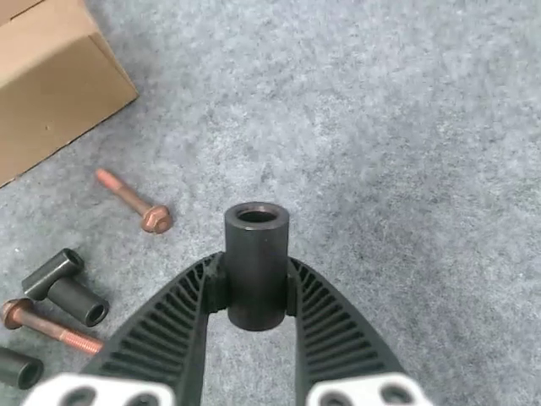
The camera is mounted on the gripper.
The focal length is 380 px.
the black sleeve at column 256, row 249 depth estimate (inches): 4
